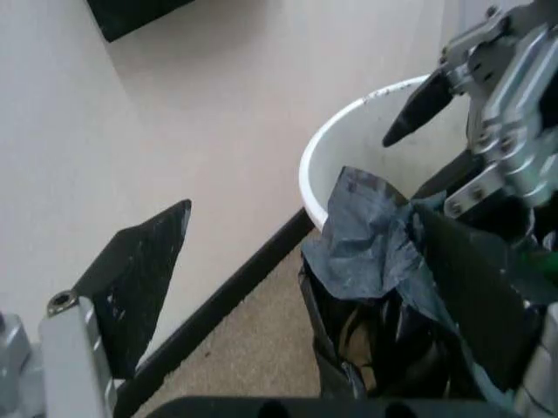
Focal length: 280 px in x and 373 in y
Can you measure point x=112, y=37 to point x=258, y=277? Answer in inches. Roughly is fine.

16 inches

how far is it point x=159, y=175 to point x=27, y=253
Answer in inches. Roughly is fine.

7 inches

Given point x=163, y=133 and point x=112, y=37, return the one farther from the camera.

Point x=163, y=133

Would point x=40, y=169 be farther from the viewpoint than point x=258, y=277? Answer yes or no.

No

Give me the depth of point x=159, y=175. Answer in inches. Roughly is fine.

17 inches

